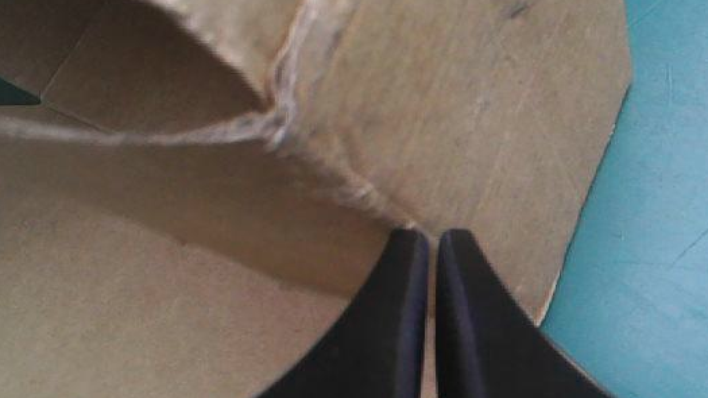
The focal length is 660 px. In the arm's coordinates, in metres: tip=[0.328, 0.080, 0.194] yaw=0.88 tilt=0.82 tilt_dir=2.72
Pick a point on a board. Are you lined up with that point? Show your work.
Board: pixel (438, 53)
Going straight down, the gripper lands at: (523, 337)
Error right in the image ~ 0.006 m (measured parallel to the ground, though from here the point appears left of the landing spot)
Error up in the image ~ 0.035 m
Image right, in the arm's axes = (cos(yaw), sin(yaw)) = (cos(0.88), sin(0.88)) = (0.637, 0.771)
Image up, in the arm's axes = (-sin(yaw), cos(yaw)) = (-0.771, 0.637)
Move = error right * image right + error up * image up = 0.006 * (0.637, 0.771) + 0.035 * (-0.771, 0.637) = (-0.023, 0.027) m
Goal = tip + move = (0.328, 0.080) + (-0.023, 0.027) = (0.305, 0.107) m
Length of the move = sqrt((-0.023)**2 + 0.027**2) = 0.035 m
Lined up (within 0.02 m)? 0.035 >= 0.02, so no
